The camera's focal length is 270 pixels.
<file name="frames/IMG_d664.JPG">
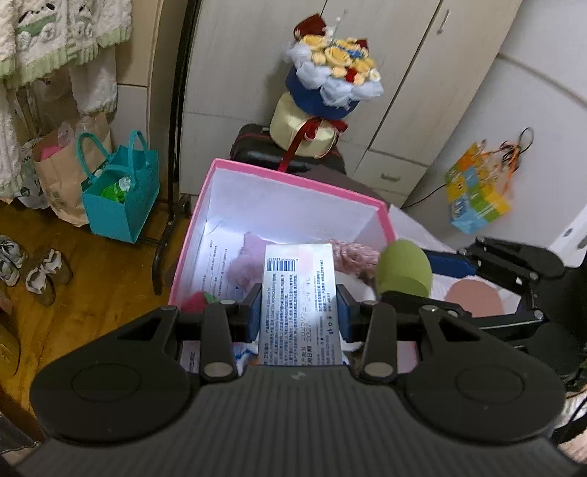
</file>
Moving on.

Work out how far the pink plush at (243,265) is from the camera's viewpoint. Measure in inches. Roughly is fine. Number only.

10

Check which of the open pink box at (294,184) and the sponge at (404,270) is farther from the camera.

open pink box

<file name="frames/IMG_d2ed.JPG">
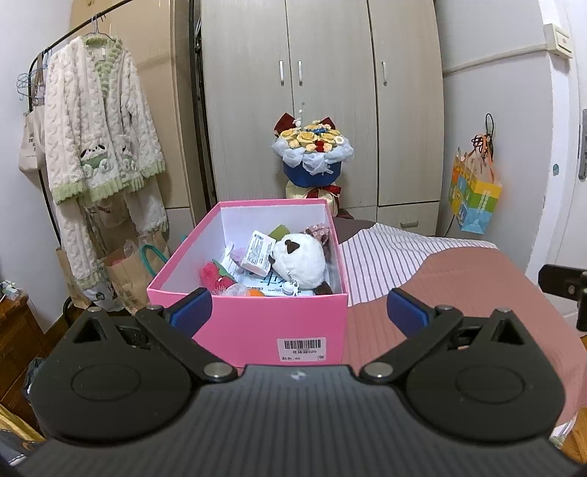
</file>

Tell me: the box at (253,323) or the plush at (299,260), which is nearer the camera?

box

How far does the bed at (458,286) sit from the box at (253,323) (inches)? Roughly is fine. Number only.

14

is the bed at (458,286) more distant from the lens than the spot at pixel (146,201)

no

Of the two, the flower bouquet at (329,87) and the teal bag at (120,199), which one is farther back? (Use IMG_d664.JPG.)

teal bag

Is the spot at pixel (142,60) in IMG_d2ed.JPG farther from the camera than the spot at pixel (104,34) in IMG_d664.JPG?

yes

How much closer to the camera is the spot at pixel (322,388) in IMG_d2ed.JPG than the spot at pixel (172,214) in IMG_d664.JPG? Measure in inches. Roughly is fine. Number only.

35

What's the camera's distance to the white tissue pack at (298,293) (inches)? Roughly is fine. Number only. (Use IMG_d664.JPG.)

6

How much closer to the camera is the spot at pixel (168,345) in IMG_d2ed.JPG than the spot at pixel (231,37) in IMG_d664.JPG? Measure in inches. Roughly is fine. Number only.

23

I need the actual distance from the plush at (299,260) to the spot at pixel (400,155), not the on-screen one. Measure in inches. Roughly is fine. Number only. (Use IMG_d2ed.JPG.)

37

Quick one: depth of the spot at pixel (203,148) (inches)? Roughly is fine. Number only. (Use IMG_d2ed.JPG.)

47

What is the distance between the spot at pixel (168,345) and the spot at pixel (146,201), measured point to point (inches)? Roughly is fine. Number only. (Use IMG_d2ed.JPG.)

49

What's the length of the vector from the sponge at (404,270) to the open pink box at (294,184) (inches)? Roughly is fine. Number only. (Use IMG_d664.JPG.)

7

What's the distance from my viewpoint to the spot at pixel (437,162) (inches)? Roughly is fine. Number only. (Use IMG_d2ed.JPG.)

45

